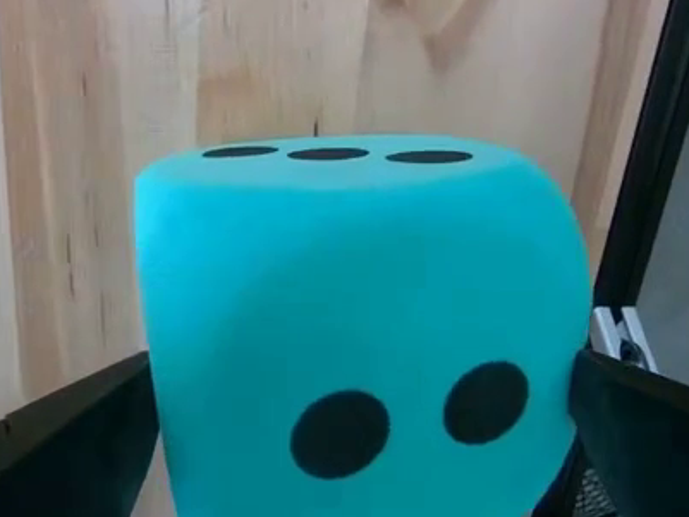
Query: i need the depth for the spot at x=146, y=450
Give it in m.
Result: approximately 0.094 m
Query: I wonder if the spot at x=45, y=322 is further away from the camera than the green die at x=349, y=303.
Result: yep
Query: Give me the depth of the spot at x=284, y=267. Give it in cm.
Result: approximately 8.1 cm
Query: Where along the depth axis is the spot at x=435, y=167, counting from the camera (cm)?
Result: approximately 9.2 cm
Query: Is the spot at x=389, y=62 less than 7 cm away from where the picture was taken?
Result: nope
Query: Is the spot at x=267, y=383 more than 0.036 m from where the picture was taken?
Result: yep
